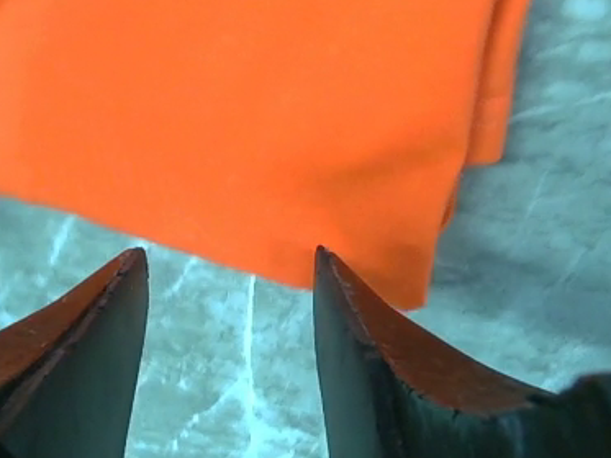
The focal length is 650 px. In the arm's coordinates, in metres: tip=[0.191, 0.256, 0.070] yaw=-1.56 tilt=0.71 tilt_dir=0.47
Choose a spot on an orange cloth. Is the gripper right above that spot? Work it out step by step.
Orange cloth: at (217, 28)
Going straight down, the gripper lands at: (284, 219)
Gap right in the picture ≈ -0.017 m
Gap up in the picture ≈ 0.053 m
Picture right, in the arm's axes = (cos(yaw), sin(yaw)) = (cos(-1.56), sin(-1.56)) = (0.011, -1.000)
Picture up, in the arm's axes = (-sin(yaw), cos(yaw)) = (1.000, 0.011)
Move = gap right × picture right + gap up × picture up = -0.017 × (0.011, -1.000) + 0.053 × (1.000, 0.011) = (0.053, 0.018) m
Goal = tip + move = (0.191, 0.256) + (0.053, 0.018) = (0.244, 0.274) m
Distance to move = √(0.053² + 0.018²) = 0.056 m
Lined up (within 0.02 m)? 0.056 ≥ 0.02, so no
